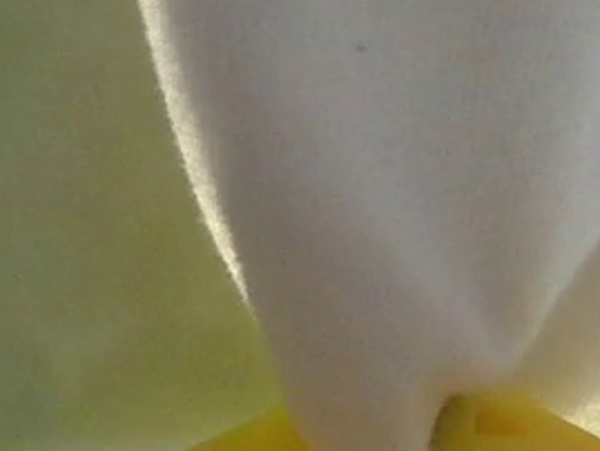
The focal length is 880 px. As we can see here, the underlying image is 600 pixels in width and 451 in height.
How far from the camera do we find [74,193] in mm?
74

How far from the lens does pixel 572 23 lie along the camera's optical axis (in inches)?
2.95

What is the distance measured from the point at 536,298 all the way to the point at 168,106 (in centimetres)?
4.2

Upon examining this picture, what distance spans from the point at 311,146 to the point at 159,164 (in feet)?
0.041

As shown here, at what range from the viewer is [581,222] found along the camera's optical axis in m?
0.088

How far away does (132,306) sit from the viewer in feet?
0.270

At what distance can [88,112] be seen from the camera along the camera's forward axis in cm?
7.0

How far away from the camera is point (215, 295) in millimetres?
85

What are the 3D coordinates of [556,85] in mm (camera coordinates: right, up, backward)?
(24, 13, -78)

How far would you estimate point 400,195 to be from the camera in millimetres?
78

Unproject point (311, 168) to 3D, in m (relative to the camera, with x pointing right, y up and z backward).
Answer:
(0.001, 0.005, -0.073)

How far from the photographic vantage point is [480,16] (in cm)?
7.4

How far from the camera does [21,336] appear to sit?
0.080 meters

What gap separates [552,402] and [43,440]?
0.051 meters

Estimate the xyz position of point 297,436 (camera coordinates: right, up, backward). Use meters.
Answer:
(0.000, -0.018, -0.079)
